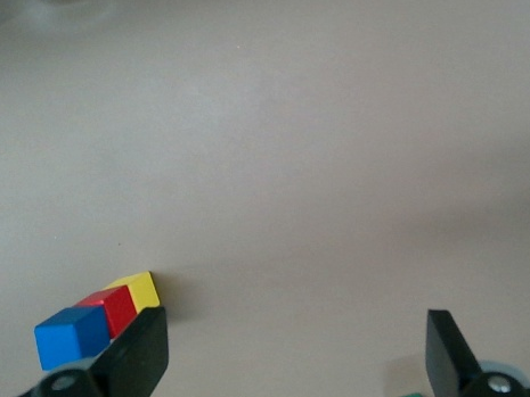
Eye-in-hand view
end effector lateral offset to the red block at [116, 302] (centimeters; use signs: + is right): -24.1
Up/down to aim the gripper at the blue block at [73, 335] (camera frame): down
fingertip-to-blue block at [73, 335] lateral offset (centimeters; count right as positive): -25.2
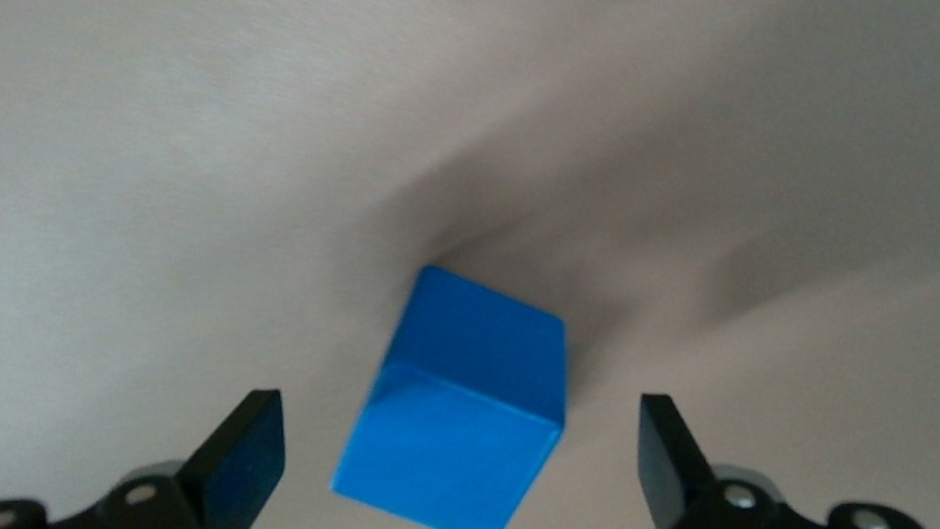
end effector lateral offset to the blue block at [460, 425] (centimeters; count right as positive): -0.1
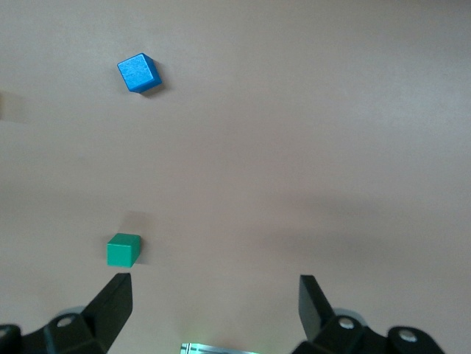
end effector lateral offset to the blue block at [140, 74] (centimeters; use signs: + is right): -15.1
